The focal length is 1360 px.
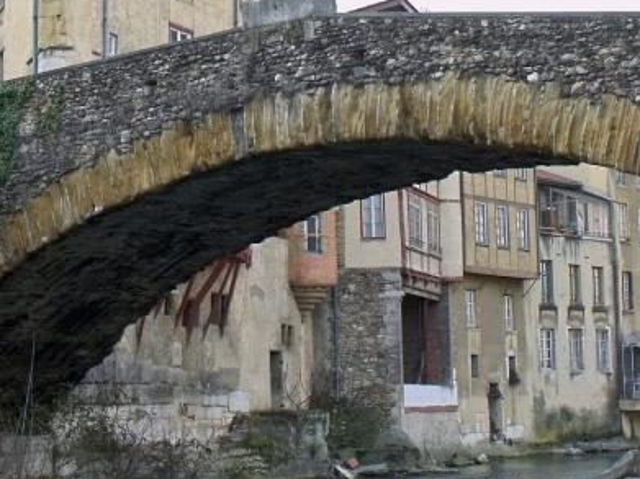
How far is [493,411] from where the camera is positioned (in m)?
41.7

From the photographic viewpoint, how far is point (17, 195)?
1543 centimetres

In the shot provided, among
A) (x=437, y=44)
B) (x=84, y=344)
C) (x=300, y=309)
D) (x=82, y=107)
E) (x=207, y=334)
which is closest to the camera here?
(x=437, y=44)

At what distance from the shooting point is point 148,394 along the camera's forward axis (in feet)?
80.6

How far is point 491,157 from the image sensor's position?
1337 centimetres

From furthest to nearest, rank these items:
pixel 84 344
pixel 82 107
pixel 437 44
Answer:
pixel 84 344, pixel 82 107, pixel 437 44

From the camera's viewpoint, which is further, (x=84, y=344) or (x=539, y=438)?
(x=539, y=438)

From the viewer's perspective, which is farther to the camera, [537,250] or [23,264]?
[537,250]

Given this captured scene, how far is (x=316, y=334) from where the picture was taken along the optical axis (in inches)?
1370

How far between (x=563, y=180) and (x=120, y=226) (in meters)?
33.3

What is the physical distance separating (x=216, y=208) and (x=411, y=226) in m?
21.5

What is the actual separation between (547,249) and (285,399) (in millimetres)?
17236

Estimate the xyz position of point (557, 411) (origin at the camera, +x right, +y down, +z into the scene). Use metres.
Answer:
(7.86, 5.70, 44.92)

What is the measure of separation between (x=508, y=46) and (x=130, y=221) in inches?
203

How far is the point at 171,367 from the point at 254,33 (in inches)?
512

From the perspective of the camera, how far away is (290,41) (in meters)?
13.5

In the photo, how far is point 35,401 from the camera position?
65.2ft

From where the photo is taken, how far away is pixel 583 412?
152ft

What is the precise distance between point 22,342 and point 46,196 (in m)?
3.46

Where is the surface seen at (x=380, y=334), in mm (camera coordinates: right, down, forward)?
(1564, 2452, 34993)

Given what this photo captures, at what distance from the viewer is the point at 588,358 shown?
155 feet

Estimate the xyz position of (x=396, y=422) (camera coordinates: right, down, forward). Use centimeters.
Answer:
(196, 467, 3451)

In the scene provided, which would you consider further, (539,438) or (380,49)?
(539,438)
